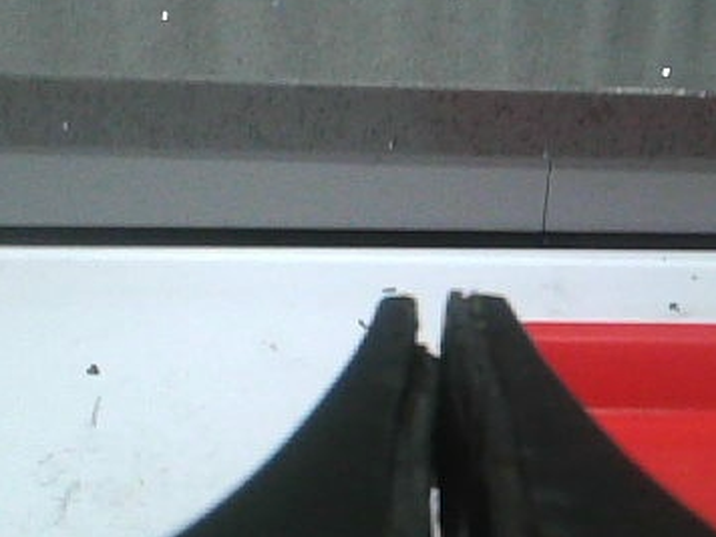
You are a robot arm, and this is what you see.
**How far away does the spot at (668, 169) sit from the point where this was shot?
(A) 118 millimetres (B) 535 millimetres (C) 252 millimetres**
B

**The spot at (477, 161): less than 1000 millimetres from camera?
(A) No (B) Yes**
B

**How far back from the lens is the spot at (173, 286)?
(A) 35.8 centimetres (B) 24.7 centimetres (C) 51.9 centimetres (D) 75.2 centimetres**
C

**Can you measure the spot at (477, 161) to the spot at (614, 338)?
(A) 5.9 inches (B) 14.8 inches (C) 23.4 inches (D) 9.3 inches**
A

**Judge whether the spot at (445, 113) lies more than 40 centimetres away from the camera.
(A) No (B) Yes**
B

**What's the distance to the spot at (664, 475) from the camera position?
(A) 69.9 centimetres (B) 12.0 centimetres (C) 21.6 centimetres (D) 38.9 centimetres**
D

